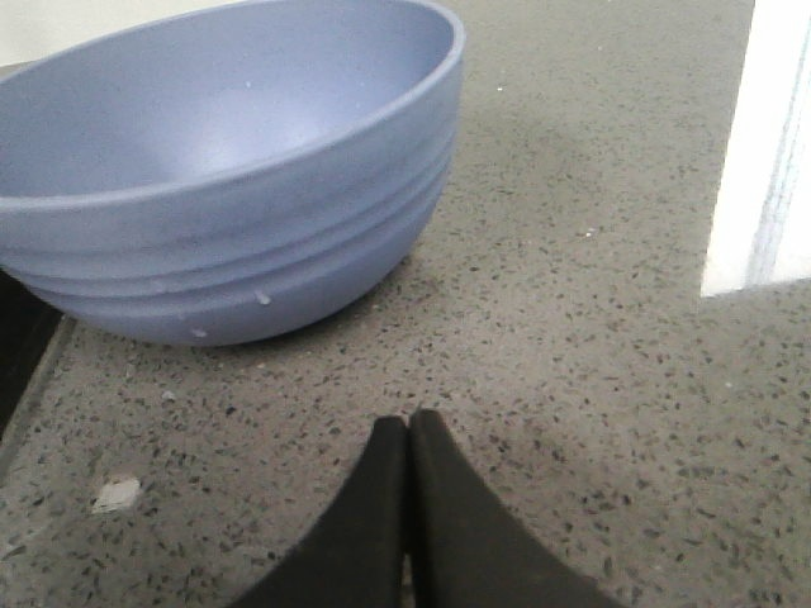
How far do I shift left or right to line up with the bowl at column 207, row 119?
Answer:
Roughly 7.9 cm to the left for the bowl at column 207, row 119.
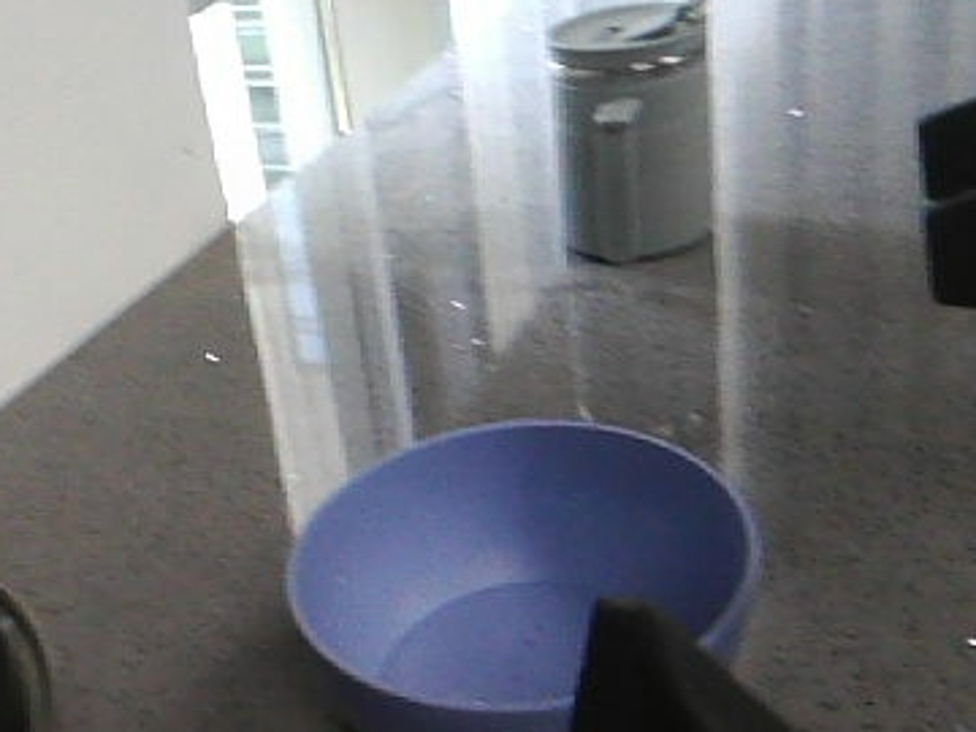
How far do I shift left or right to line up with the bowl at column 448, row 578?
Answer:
Roughly 5.9 cm to the right for the bowl at column 448, row 578.
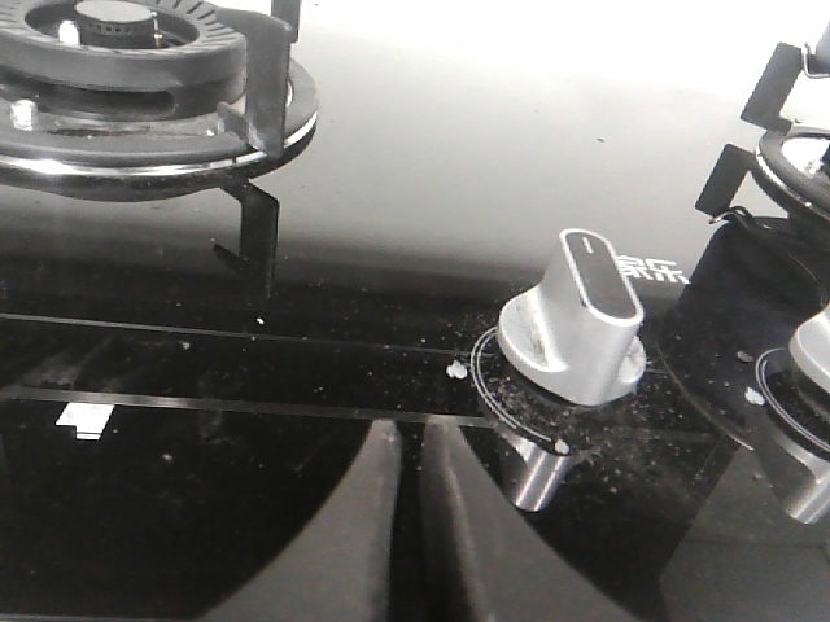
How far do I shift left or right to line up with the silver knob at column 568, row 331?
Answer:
Roughly 4.2 cm to the right for the silver knob at column 568, row 331.
